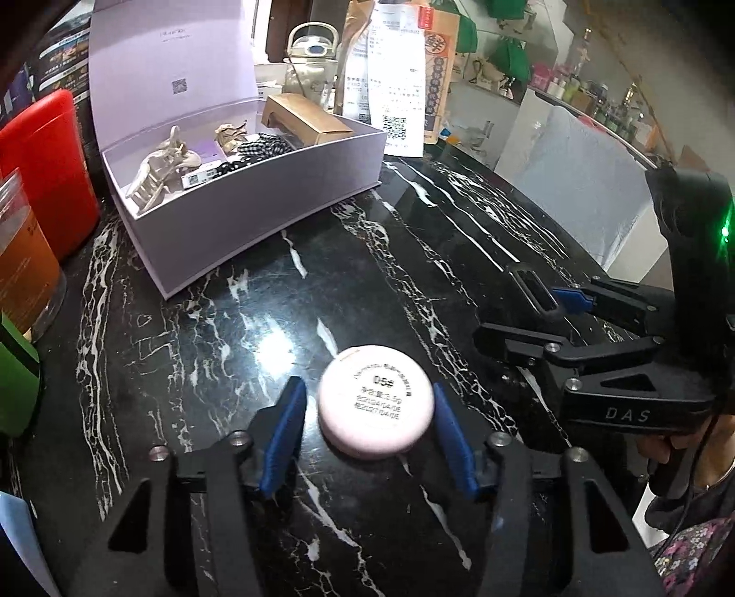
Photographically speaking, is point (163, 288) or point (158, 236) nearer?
point (158, 236)

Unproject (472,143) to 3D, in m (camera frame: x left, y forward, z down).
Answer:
(-0.838, 1.831, -1.328)

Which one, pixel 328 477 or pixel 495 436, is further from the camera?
pixel 328 477

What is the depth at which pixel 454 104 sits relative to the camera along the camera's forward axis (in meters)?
1.732

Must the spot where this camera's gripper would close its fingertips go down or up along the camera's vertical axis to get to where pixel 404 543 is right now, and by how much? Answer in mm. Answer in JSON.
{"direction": "down", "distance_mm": 64}

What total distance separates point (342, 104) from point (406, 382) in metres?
0.366

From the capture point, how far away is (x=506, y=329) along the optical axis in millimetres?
133

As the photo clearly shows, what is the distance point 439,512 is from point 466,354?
8.9 cm

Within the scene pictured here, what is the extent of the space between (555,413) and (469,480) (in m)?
0.118

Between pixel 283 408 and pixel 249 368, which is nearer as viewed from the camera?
pixel 283 408

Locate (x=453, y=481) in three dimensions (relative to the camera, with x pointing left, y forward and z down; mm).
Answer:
(-41, 109, 80)

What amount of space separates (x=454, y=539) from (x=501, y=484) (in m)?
0.070

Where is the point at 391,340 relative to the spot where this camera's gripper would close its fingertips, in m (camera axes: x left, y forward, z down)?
(-0.014, 0.023, -0.018)

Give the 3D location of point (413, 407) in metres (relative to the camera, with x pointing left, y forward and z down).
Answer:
(-0.018, 0.102, 0.037)

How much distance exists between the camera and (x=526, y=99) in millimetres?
1131

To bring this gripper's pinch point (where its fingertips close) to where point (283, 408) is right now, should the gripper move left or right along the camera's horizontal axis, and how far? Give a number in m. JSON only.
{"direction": "left", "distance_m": 0.030}

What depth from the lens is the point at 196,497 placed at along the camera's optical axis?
86mm

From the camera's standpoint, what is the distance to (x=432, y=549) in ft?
0.288

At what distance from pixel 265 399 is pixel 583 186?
94.9 cm

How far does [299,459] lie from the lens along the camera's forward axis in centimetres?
10.7

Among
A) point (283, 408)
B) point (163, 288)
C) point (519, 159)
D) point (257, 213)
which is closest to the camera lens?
point (283, 408)

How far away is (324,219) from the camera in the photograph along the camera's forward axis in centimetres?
21.3

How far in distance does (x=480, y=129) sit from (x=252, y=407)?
2.455m

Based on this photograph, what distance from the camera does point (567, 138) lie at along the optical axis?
22.86 inches

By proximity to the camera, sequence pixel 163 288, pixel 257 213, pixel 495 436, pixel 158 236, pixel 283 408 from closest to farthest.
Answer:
pixel 495 436
pixel 283 408
pixel 158 236
pixel 163 288
pixel 257 213

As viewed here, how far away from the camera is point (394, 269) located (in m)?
0.189

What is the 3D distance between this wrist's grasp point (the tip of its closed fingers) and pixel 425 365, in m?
0.036
